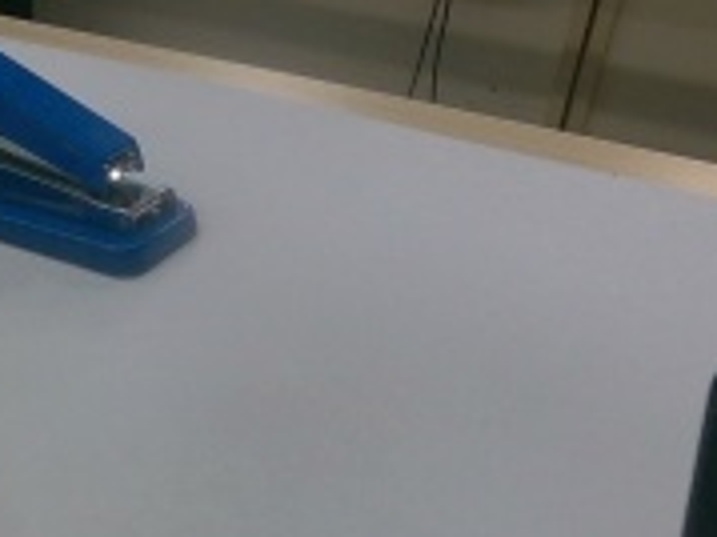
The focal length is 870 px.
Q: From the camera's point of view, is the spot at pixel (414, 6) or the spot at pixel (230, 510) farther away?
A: spot at pixel (414, 6)
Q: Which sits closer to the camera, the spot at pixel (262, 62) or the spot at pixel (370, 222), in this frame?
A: spot at pixel (370, 222)
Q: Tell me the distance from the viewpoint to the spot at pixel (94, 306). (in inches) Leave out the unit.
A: 11.0
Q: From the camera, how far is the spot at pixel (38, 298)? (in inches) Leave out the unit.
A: 10.9
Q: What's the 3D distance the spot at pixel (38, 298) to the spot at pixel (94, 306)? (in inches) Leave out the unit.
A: 0.8
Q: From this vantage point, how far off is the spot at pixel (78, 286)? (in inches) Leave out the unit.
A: 11.3
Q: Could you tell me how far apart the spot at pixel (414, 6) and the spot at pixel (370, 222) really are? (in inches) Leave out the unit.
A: 48.1
